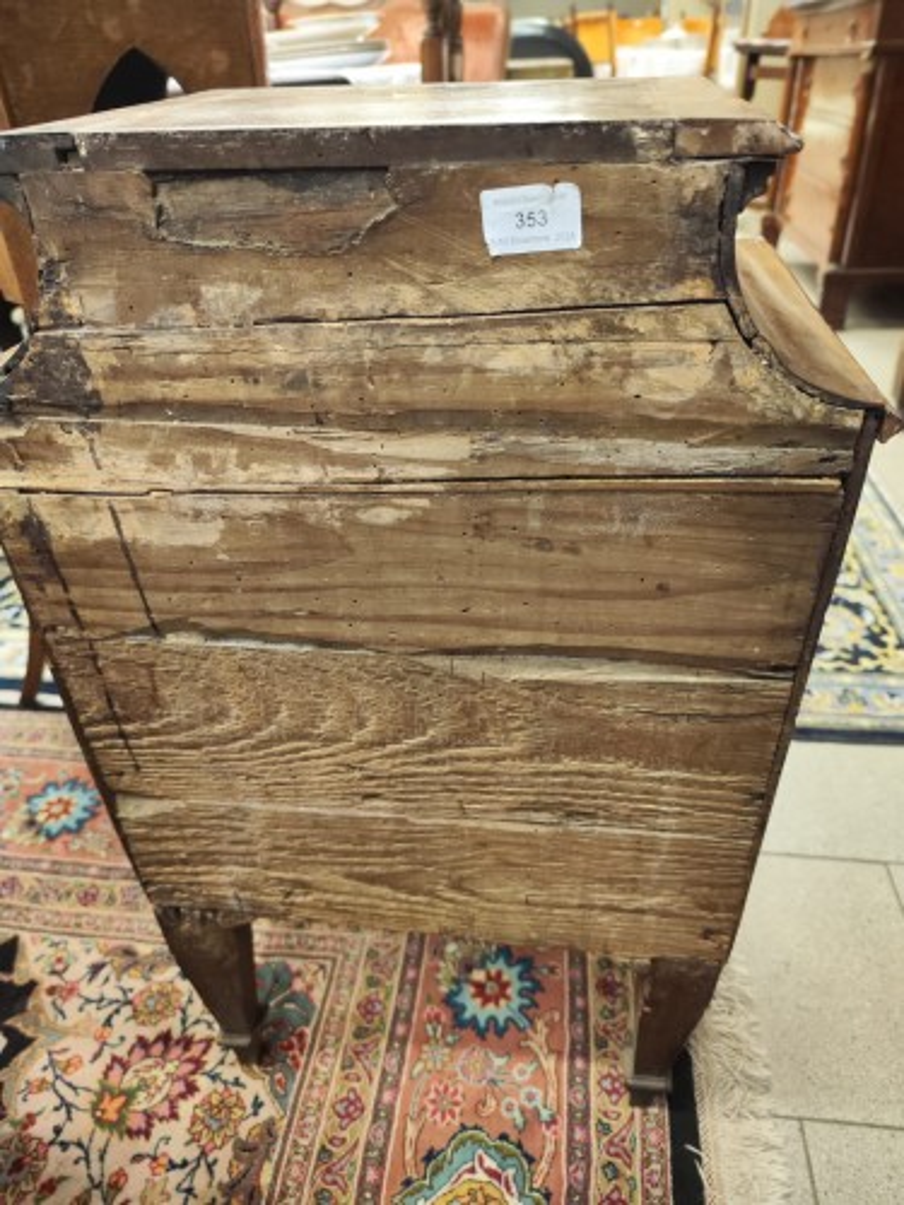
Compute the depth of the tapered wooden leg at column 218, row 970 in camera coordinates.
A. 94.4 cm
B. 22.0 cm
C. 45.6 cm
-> A. 94.4 cm
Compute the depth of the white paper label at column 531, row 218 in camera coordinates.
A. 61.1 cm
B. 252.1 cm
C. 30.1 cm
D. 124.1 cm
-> A. 61.1 cm
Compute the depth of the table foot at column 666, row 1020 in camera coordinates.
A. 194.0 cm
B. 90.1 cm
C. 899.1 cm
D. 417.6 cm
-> B. 90.1 cm
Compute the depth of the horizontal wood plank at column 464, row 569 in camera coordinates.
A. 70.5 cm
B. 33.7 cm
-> A. 70.5 cm
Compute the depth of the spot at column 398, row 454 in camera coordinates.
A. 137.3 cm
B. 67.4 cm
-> B. 67.4 cm
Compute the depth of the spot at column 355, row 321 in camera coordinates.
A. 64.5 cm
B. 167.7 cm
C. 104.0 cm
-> A. 64.5 cm
